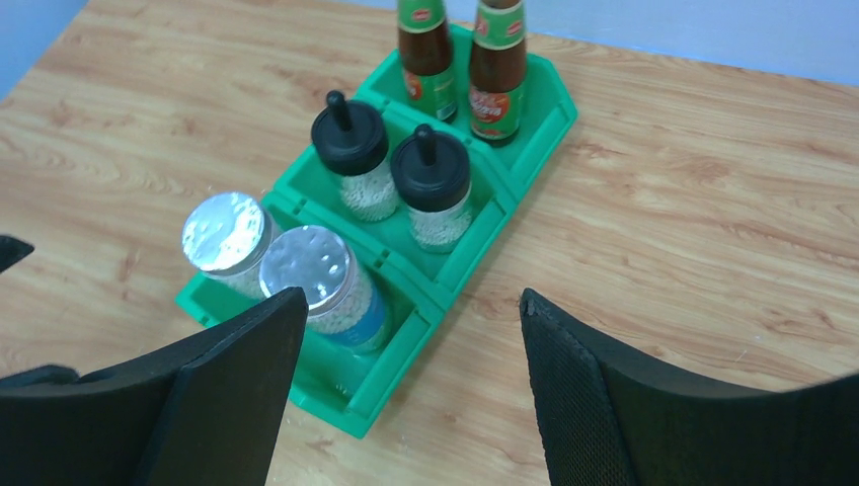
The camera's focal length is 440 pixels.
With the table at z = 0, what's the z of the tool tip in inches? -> 9.8 inches.
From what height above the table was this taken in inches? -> 15.5 inches.
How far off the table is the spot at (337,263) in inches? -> 6.0 inches.
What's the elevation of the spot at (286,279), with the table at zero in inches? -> 6.1 inches.
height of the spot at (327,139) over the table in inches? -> 4.4 inches.
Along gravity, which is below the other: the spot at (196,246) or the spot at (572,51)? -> The spot at (572,51).
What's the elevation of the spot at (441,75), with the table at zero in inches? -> 3.2 inches.
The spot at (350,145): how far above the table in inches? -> 4.4 inches.
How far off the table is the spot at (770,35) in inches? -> 1.6 inches.
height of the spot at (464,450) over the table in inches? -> 0.0 inches.
